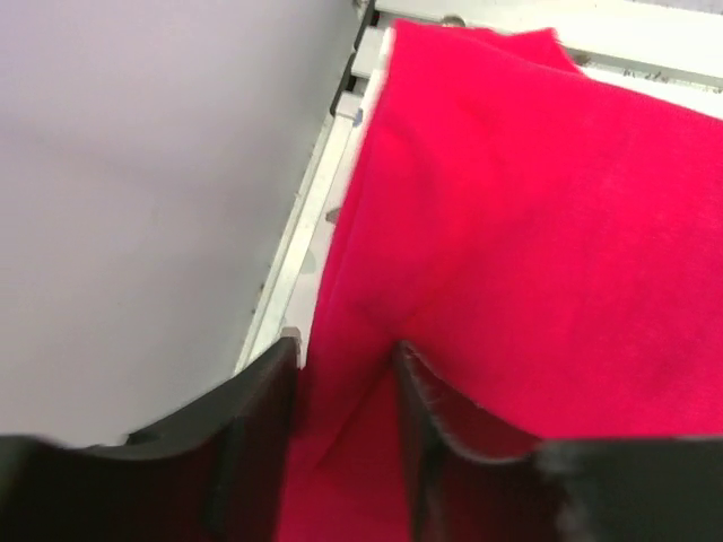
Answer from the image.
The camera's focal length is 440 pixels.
remaining stroke from the gripper tips to the red cloth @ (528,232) (mm): 19
the red cloth horizontal side vs hand: right
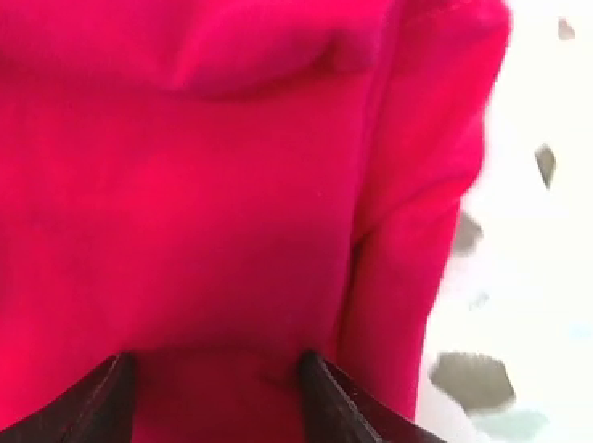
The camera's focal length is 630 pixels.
remaining stroke from the gripper tips to the red cloth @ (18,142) (mm): 26
the red cloth horizontal side vs hand: left
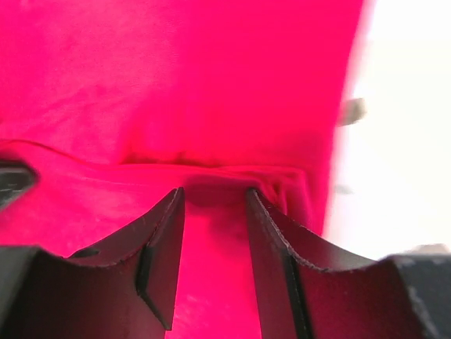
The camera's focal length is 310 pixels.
remaining stroke from the gripper tips to the red cloth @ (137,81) (mm): 44
the red cloth horizontal side vs hand: left
